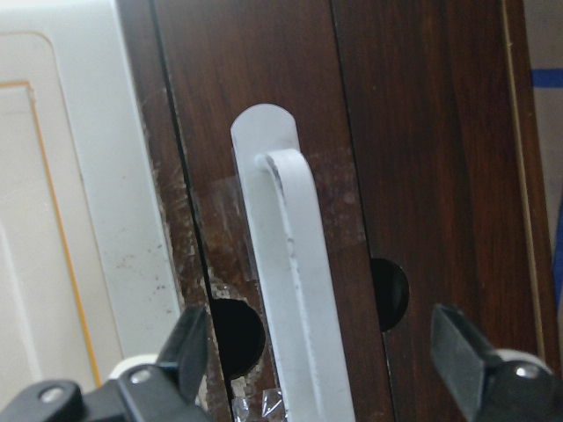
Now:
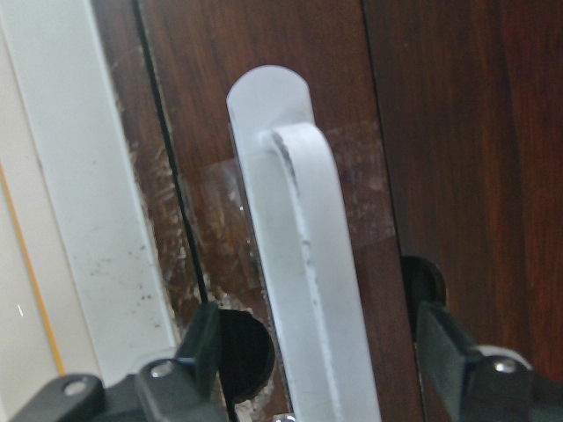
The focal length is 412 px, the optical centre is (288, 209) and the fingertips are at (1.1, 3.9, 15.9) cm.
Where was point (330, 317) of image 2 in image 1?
[310, 301]
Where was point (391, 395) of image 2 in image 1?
[362, 376]
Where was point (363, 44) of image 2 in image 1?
[339, 87]
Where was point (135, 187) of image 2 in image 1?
[156, 197]
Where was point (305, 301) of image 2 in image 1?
[290, 292]
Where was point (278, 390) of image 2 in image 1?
[267, 368]
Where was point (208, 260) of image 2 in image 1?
[213, 257]
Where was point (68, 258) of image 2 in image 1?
[99, 253]
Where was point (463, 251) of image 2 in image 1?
[423, 255]
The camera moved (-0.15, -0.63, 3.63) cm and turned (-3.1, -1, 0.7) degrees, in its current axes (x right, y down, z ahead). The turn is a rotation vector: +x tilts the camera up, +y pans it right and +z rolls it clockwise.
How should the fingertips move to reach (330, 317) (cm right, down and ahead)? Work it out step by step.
Same point in image 1: (310, 301)
Lens distortion: small
With the camera's turn undone = (310, 301) rotated by (3.1, 1, -0.7) degrees = (318, 278)
Shift in y = 278 − 317 = -39 px
Pixels from centre = 278 − 209 = 69 px
Depth = (focal length × move down − pixels from centre × move ahead) ÷ shift = (412 × (-0.63) − 69 × 3.63) ÷ (-39) = (-259.56 − 250.47) ÷ (-39) = -510.03 ÷ (-39) = 13.1 cm
Right of the camera = (x − centre x) × depth ÷ focal length = (330 − 288) × 13.1 ÷ 412 = 1.3 cm
Down from the camera = (y − centre y) × depth ÷ focal length = (317 − 209) × 13.1 ÷ 412 = 3.4 cm
Offset = (right, down, depth) − fingertips = (1.3, 3.4, 13.1) − (1.1, 3.9, 15.9) = (0.2, -0.5, -2.8) cm
Between the fingers? maybe
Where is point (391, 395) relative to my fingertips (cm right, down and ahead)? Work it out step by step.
Same point in image 1: (362, 376)
Lens distortion: small
With the camera's turn undone = (362, 376) rotated by (3.1, 1, -0.7) degrees = (370, 350)
Shift in y = 350 − 395 = -45 px
Pixels from centre = 350 − 209 = 141 px
Depth = (focal length × move down − pixels from centre × move ahead) ÷ shift = (412 × (-0.63) − 141 × 3.63) ÷ (-45) = (-259.56 − 511.83) ÷ (-45) = -771.39 ÷ (-45) = 17.1 cm
Right of the camera = (x − centre x) × depth ÷ focal length = (391 − 288) × 17.1 ÷ 412 = 4.3 cm
Down from the camera = (y − centre y) × depth ÷ focal length = (395 − 209) × 17.1 ÷ 412 = 7.7 cm
Offset = (right, down, depth) − fingertips = (4.3, 7.7, 17.1) − (1.1, 3.9, 15.9) = (3.2, 3.8, 1.2) cm
Between the fingers? no
